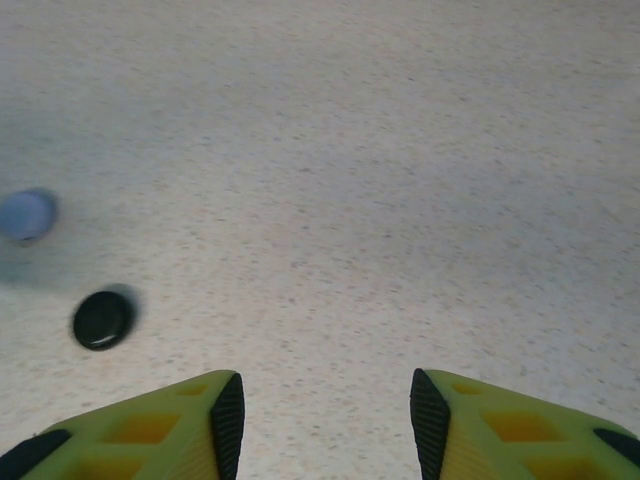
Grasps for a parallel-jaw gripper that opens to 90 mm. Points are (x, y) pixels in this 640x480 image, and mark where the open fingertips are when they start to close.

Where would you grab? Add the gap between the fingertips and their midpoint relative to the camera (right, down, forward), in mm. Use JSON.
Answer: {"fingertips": [[86, 363], [127, 284]], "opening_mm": 70, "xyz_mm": [-179, 66, 325]}

